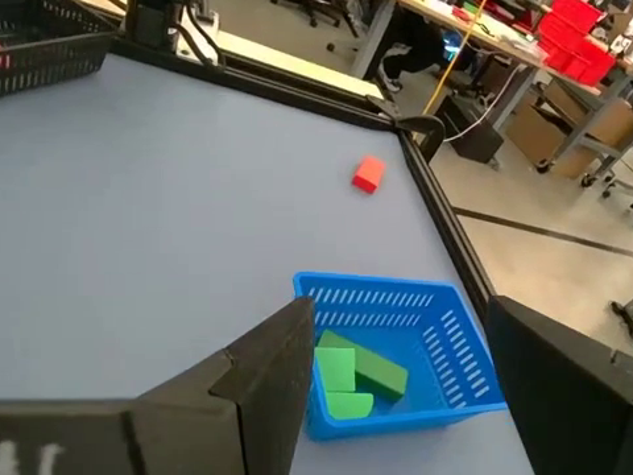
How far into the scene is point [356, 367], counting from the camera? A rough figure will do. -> 315 mm
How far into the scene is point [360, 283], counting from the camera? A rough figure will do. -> 324 mm
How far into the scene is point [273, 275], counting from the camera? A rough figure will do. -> 370 mm
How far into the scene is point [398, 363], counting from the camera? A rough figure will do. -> 348 mm
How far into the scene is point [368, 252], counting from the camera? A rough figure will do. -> 438 mm
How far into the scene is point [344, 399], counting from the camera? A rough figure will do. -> 272 mm
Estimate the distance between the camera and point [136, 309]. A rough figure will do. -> 303 mm
